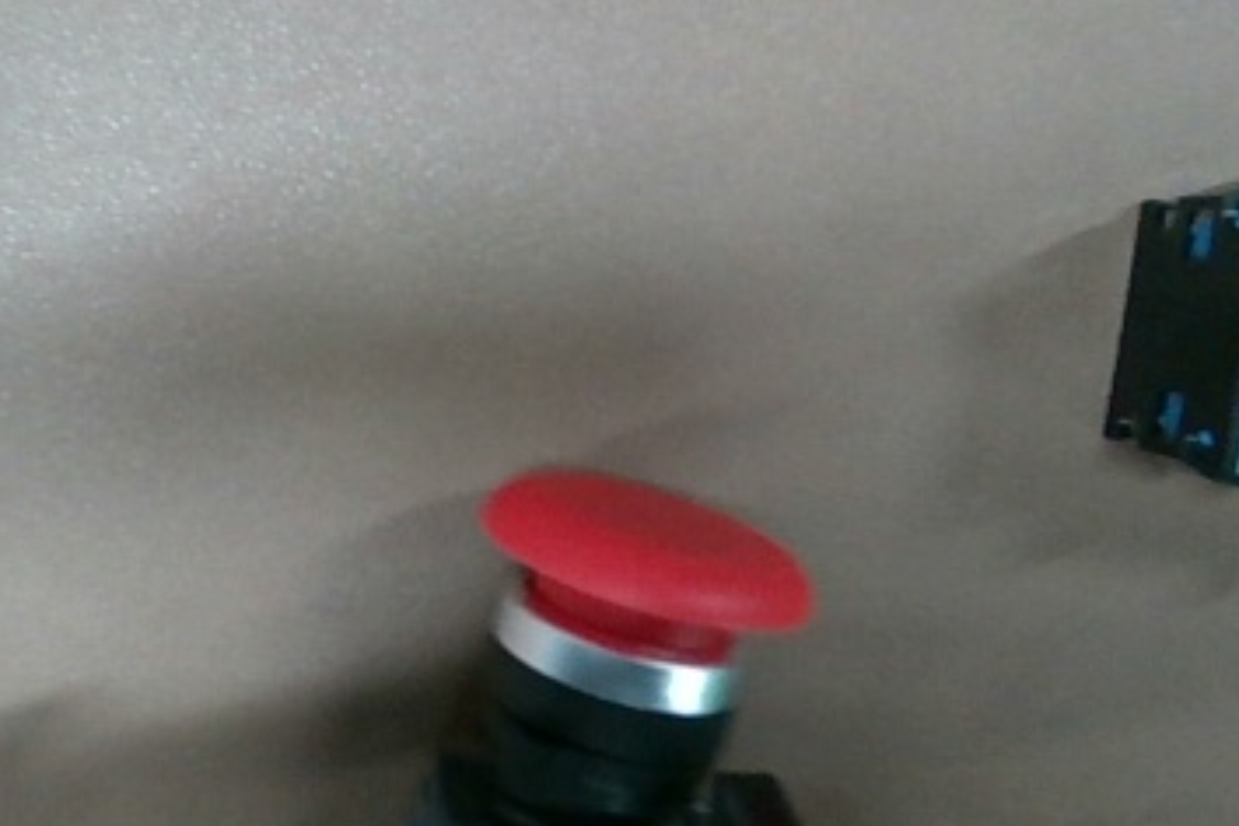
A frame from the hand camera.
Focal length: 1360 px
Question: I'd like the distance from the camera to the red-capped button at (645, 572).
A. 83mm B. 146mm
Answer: B

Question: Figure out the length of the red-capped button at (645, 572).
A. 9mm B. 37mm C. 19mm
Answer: B

